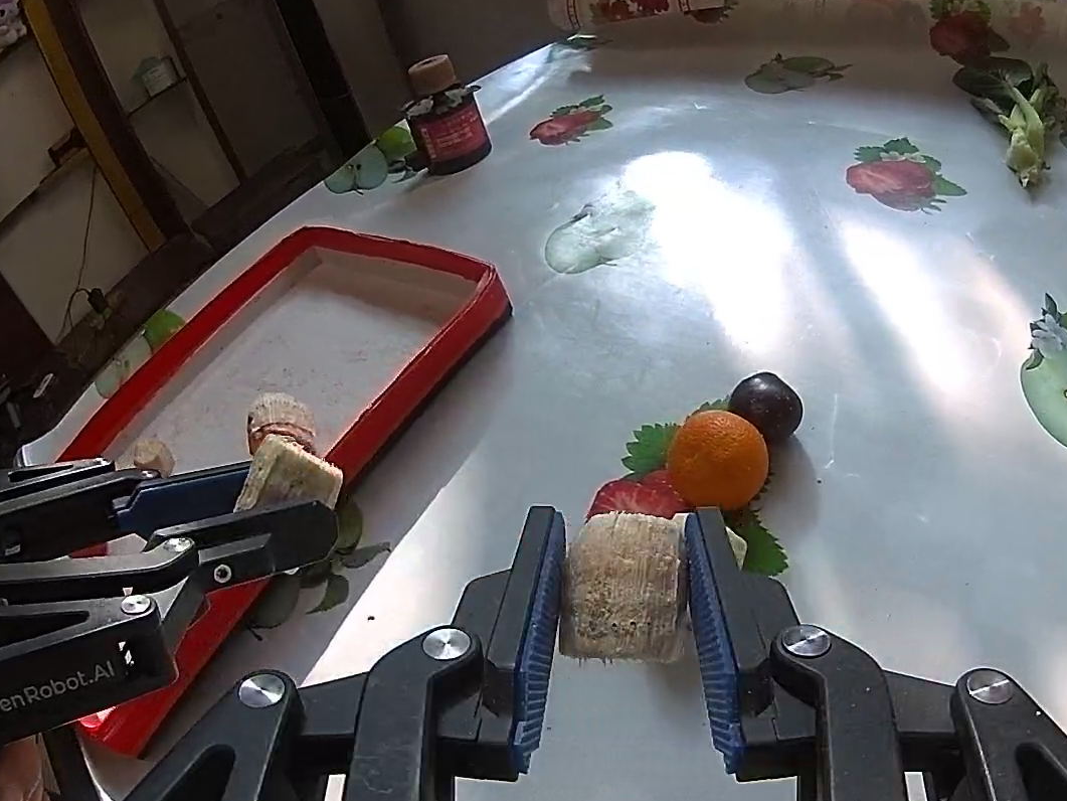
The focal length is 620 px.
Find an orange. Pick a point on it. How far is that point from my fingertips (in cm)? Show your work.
Where the fingertips would meet: at (624, 536), depth ~ 12.9 cm
Orange: at (717, 461), depth ~ 20.1 cm
Ahead = object depth - fingertip depth = 20.1 - 12.9 = 7.2 cm
Right of the fingertips ~ 3.1 cm
Down from the fingertips ~ -0.5 cm
Straight-line distance = sqrt(ahead**2 + right**2 + down**2) = sqrt(7.2**2 + 3.1**2 + (-0.5)**2) = 7.9 cm
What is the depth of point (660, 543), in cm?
11.1
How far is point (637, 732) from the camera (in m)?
0.17
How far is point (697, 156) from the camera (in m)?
0.40
